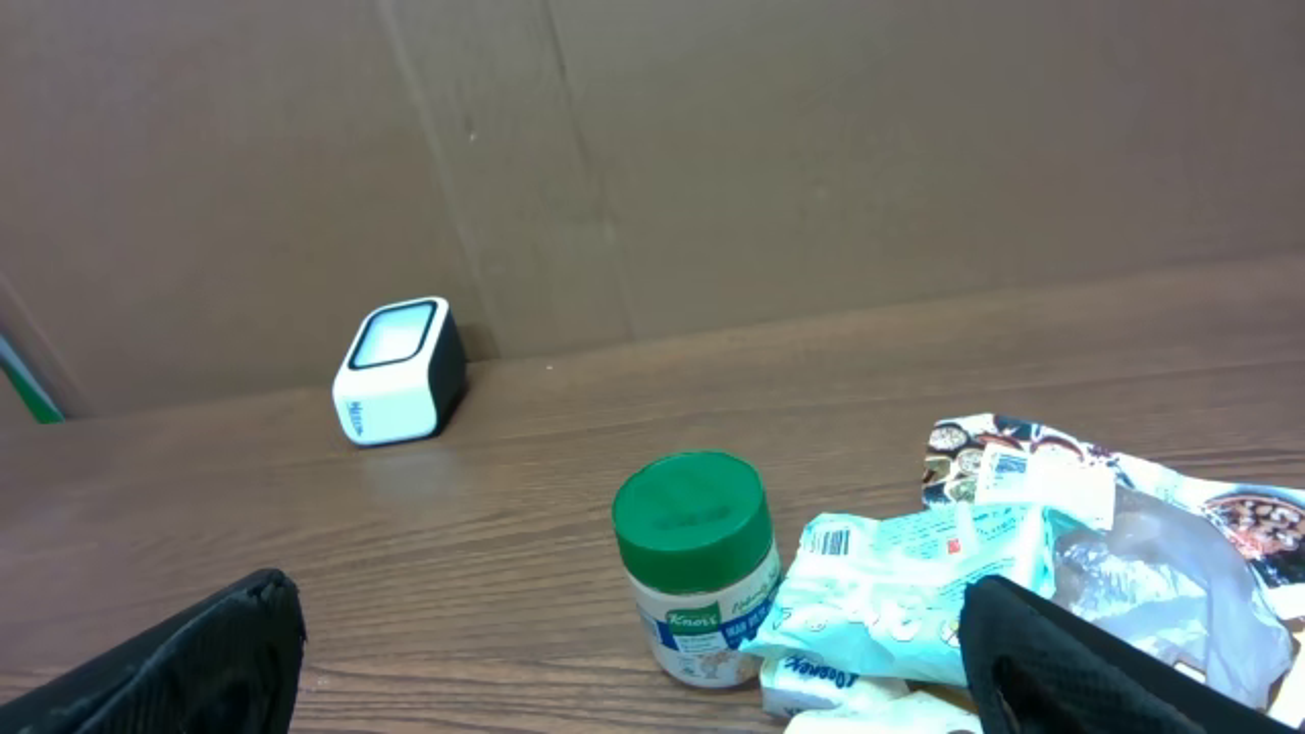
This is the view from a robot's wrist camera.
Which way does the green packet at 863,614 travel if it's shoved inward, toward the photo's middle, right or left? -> left
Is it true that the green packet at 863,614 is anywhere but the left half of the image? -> yes
